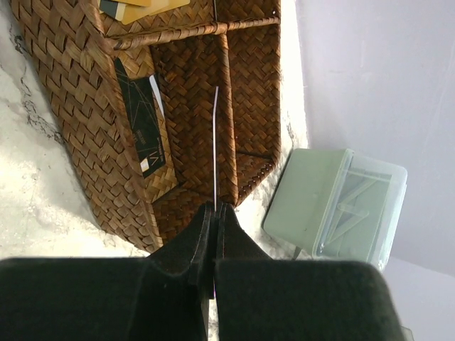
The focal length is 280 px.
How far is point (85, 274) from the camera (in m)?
0.033
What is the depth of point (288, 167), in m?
0.565
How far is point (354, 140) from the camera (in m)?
0.621
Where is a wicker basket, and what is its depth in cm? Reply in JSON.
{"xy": [202, 46], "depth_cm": 20.7}
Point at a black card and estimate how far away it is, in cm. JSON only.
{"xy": [136, 90], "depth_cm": 23.3}
